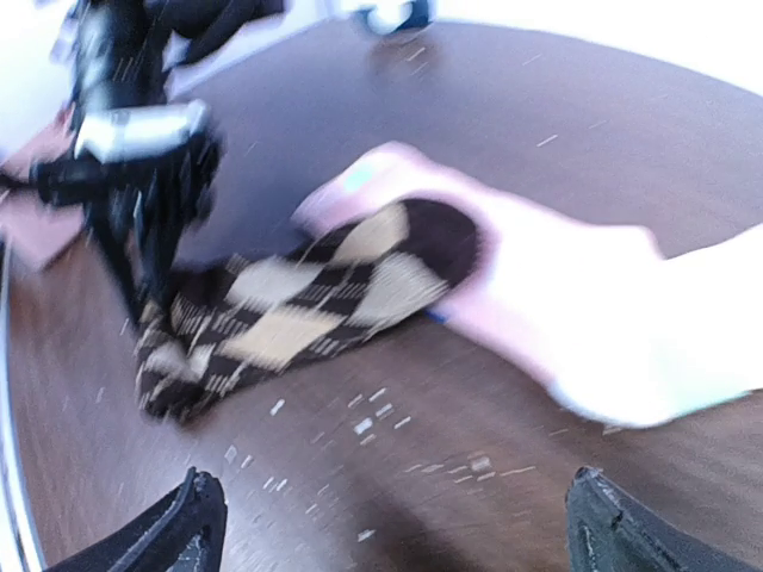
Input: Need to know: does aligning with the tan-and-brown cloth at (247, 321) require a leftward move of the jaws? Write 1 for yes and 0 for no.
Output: 1
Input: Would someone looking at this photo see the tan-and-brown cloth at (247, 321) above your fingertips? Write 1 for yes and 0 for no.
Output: 1
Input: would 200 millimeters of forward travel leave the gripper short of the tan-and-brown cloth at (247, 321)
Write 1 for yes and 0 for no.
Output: 0
